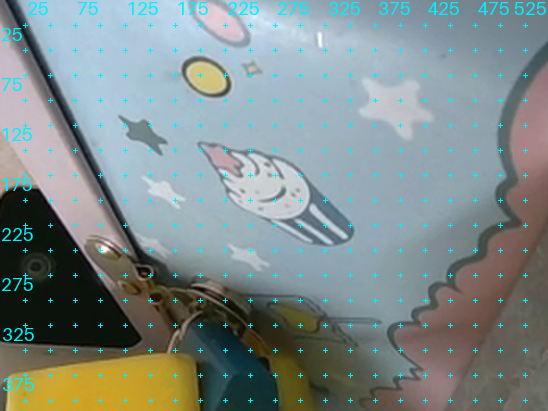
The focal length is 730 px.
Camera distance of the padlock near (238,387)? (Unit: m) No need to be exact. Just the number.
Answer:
0.12
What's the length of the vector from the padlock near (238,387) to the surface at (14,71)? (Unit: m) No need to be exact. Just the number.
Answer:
0.06
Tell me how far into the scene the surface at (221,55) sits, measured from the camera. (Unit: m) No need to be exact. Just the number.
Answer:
0.08
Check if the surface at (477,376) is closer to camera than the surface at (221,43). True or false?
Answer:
false
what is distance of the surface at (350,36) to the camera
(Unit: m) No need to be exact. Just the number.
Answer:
0.07
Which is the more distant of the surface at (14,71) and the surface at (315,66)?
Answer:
surface at (14,71)
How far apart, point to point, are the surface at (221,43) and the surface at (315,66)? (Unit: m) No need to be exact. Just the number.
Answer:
0.01
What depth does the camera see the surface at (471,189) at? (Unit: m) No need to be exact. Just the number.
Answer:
0.08
